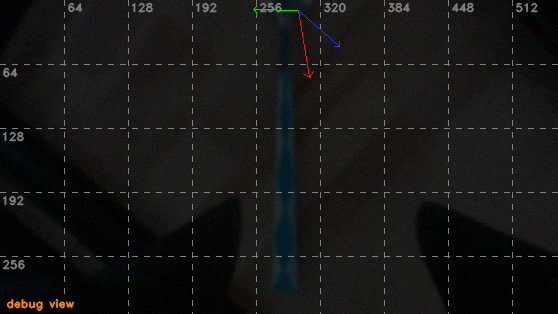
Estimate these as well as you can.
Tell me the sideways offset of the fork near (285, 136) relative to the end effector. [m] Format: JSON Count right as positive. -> {"right_m": -0.018}
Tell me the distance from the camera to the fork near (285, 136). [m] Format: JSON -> {"answer_m": 0.160}
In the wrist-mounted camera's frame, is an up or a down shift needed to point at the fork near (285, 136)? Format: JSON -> {"answer": "up"}
